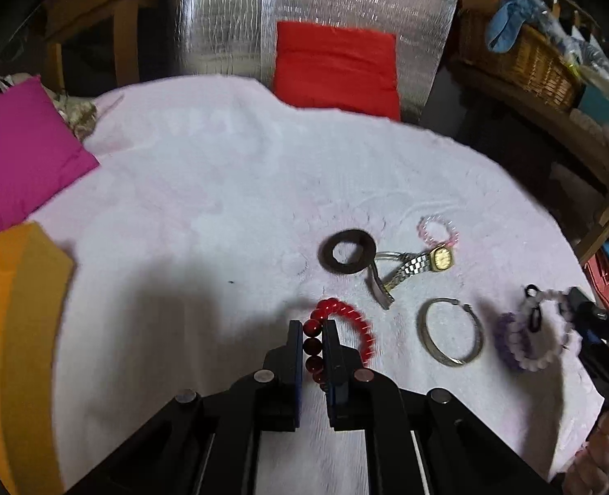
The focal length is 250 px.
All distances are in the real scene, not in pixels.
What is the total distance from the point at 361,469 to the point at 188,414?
120 mm

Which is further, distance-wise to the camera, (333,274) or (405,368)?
(333,274)

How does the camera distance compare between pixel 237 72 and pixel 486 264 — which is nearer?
pixel 486 264

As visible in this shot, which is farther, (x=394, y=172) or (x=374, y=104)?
(x=374, y=104)

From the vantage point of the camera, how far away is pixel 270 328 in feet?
0.536

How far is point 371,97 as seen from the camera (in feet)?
2.086

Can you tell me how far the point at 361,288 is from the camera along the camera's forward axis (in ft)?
0.629

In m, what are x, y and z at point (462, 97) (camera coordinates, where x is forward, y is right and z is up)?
(0.774, 0.670, 0.661)

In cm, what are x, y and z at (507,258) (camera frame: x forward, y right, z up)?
(24.0, 25.6, -0.9)

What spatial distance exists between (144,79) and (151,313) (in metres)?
0.867

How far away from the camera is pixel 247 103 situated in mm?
418

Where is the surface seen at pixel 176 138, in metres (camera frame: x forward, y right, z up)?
(0.381, -0.229, 0.199)

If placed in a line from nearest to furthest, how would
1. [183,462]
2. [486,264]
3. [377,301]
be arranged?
[183,462] → [377,301] → [486,264]

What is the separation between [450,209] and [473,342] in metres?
0.182

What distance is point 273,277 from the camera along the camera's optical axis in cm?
19.2

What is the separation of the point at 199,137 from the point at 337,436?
0.445m

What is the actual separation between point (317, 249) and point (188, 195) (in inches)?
6.10

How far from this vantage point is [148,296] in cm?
16.6

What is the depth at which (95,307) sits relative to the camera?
0.489ft

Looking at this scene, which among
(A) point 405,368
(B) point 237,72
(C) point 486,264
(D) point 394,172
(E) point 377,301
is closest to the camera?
(A) point 405,368

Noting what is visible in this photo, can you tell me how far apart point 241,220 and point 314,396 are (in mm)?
163

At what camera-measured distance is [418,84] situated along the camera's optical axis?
757mm

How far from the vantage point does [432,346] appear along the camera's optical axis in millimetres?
160
